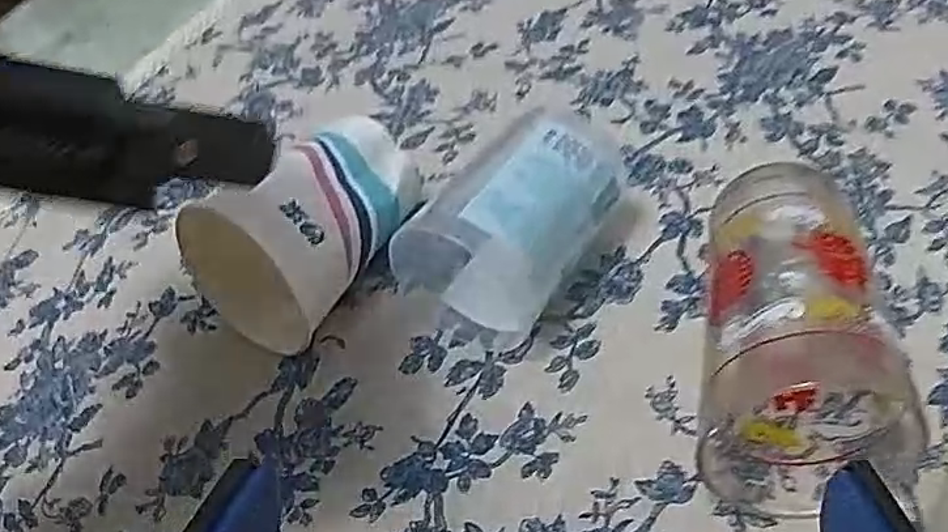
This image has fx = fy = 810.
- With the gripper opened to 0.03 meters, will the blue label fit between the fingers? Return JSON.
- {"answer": false}
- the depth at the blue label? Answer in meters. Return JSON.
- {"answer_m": 0.267}
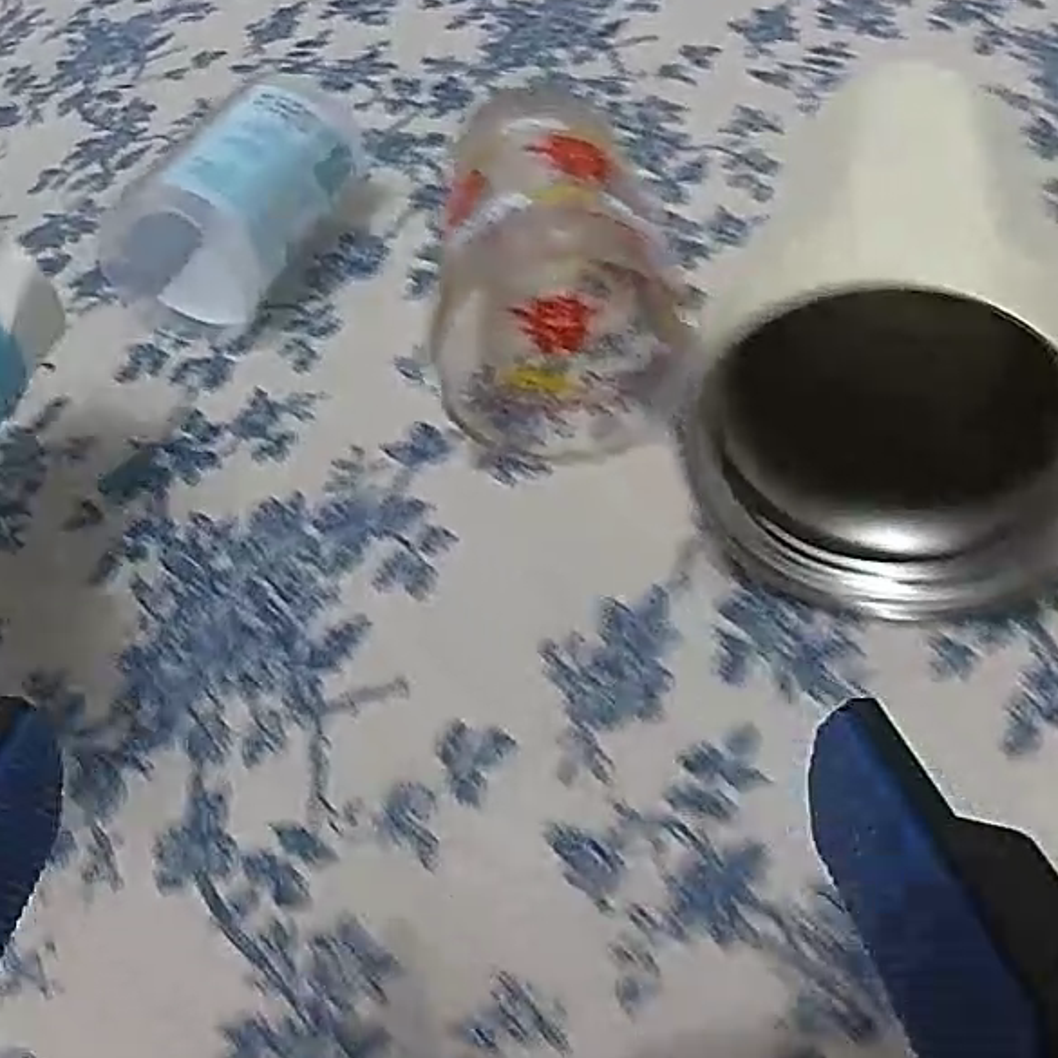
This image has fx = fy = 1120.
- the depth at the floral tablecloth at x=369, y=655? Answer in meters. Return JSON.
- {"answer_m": 0.260}
